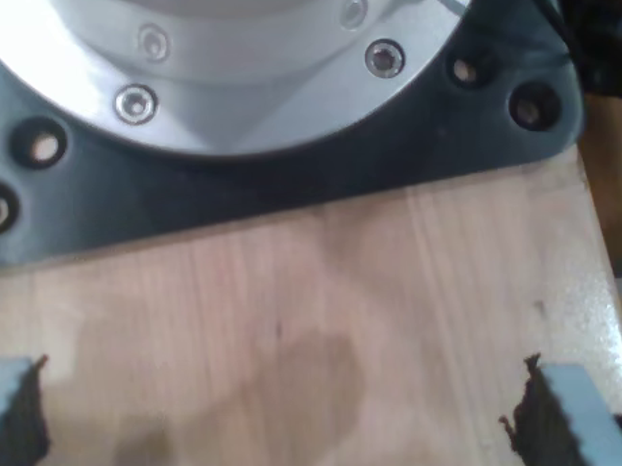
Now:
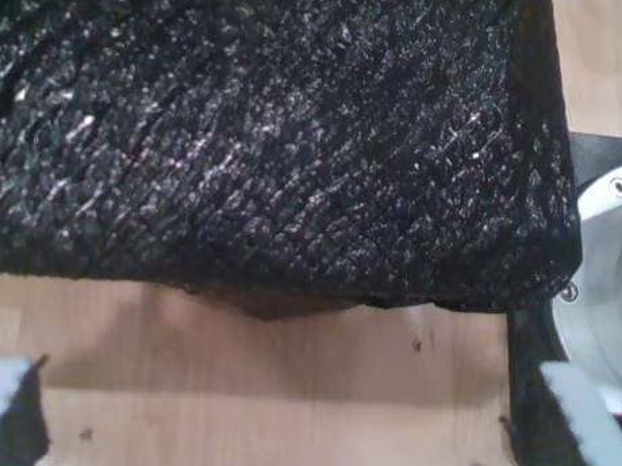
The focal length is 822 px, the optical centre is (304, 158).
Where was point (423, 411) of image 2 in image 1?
out of view
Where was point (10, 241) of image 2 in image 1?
out of view
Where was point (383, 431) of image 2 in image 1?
out of view
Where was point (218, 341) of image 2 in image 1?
out of view
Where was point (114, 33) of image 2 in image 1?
out of view
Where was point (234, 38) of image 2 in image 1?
out of view
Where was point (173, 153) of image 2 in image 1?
out of view
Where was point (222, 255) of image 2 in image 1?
out of view
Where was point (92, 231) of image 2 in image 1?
out of view
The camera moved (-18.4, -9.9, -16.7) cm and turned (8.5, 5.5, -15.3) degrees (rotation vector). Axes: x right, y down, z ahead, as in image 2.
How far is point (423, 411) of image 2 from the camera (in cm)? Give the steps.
In image 1: out of view, so can't triangulate
Depth ≈ 33.1 cm
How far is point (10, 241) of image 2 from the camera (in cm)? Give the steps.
In image 1: out of view, so can't triangulate
Depth ≈ 22.2 cm
